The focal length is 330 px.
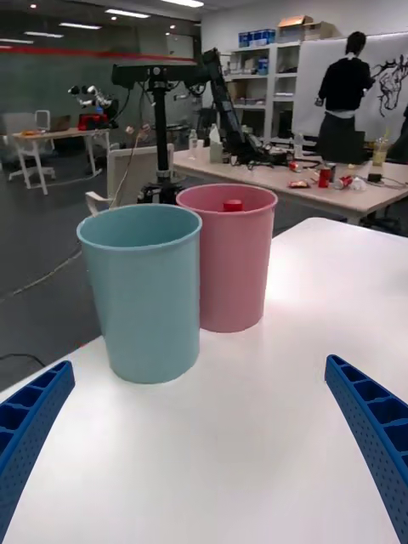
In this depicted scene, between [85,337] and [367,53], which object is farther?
[367,53]

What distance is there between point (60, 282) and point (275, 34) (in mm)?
6623

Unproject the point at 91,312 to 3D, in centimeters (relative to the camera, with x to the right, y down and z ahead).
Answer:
(-69.6, 24.4, 209.3)

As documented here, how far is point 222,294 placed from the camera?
547mm

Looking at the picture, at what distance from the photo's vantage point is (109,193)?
1978 millimetres

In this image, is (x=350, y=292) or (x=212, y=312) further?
(x=350, y=292)

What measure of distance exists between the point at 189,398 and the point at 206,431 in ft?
0.192

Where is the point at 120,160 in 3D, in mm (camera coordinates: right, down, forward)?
(-459, -636, 1864)

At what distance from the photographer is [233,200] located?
0.553 meters

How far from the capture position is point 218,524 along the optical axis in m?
0.320

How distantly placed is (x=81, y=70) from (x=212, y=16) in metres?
3.178

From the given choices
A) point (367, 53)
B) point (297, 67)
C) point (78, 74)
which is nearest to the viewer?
point (367, 53)

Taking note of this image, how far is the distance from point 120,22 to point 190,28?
164.0cm

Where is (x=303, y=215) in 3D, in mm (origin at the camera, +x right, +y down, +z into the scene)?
(1095, -625, 3581)

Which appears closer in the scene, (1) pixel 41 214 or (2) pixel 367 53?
(1) pixel 41 214

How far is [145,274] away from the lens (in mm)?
391

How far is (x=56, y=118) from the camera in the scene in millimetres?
4557

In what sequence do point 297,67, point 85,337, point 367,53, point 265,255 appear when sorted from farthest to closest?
1. point 297,67
2. point 367,53
3. point 85,337
4. point 265,255

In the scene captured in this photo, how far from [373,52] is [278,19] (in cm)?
240.1

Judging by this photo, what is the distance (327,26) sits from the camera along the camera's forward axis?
585.5 centimetres

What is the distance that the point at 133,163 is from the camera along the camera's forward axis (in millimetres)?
1908

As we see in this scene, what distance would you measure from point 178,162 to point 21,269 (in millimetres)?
1518

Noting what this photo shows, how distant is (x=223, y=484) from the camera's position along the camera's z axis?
354 millimetres
